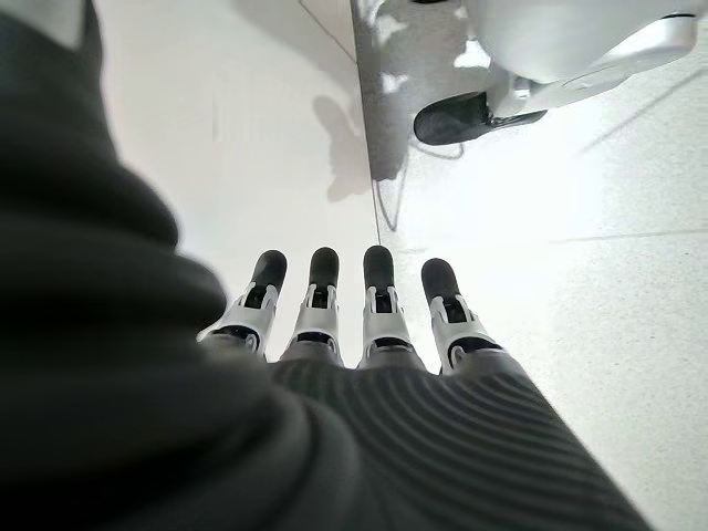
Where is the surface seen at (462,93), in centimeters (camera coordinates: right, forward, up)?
(20.0, 48.0, 25.3)

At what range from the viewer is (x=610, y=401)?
49.9 centimetres

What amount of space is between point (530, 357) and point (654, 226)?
248mm

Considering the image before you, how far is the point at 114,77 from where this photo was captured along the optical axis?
0.440ft

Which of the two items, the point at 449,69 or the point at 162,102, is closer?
the point at 162,102

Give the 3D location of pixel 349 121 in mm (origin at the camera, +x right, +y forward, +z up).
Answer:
(28, 389, 172)

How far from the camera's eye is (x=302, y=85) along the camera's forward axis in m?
0.29

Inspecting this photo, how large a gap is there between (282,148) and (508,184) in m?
0.38

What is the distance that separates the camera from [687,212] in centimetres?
42.4

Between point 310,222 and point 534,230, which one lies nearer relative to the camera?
point 310,222

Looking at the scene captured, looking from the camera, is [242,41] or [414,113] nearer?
[242,41]

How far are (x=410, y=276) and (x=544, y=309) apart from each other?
0.20m

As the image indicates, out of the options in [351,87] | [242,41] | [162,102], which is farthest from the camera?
[351,87]

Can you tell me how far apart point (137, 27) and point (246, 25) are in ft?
0.32

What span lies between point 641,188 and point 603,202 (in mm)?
45

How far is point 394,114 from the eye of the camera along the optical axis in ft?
1.67

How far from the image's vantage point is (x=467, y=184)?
0.50 m

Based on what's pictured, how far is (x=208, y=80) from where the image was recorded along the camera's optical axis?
0.18 metres

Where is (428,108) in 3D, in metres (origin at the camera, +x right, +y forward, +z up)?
(0.152, 0.486, 0.233)

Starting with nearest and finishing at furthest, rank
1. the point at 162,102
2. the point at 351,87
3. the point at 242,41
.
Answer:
1. the point at 162,102
2. the point at 242,41
3. the point at 351,87

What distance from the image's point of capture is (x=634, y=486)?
511 millimetres

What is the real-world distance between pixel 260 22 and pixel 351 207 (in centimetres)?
20.1

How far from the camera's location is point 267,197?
0.757 ft
